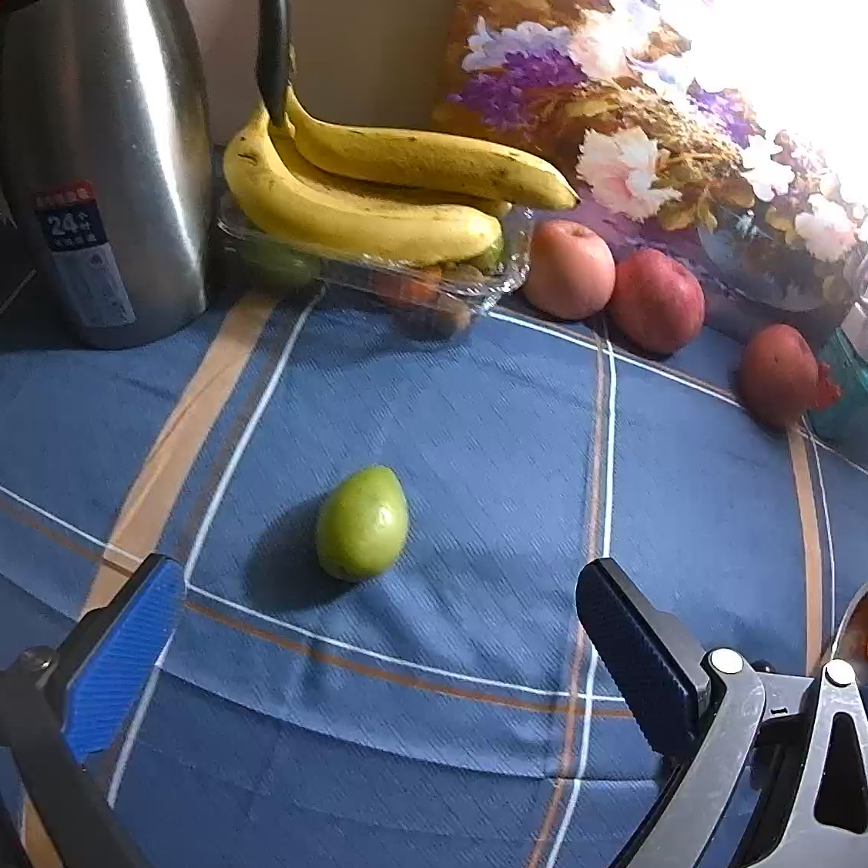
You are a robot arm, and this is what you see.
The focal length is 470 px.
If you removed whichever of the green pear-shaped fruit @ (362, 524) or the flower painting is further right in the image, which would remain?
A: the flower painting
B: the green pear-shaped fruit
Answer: B
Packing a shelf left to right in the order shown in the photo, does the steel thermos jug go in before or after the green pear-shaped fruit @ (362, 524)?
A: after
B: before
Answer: B
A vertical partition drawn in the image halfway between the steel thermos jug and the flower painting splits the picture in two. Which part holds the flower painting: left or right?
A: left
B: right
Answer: B
